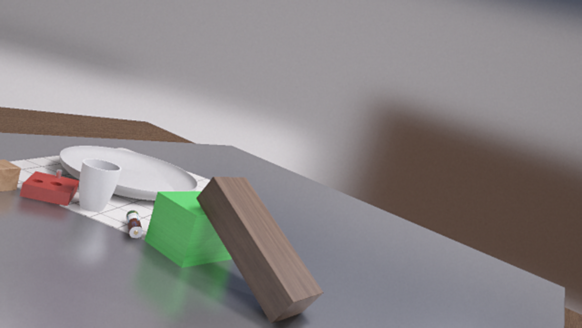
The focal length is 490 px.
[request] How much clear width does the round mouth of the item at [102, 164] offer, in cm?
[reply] 6
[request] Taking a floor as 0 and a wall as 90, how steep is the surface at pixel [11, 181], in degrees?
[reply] 90
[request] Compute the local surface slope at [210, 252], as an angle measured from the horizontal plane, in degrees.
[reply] 90
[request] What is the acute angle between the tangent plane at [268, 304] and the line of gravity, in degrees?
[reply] 0
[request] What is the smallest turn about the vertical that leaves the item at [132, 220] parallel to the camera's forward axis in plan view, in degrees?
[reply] 26
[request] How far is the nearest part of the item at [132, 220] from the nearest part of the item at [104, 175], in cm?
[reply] 4
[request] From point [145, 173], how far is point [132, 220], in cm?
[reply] 35
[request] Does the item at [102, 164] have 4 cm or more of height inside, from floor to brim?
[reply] yes
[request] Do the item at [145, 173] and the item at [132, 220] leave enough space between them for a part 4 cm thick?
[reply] yes
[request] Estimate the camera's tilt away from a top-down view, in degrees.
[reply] 80
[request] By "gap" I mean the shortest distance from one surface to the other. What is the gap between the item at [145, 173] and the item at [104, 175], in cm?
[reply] 3
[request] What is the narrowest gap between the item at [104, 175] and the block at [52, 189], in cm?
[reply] 1
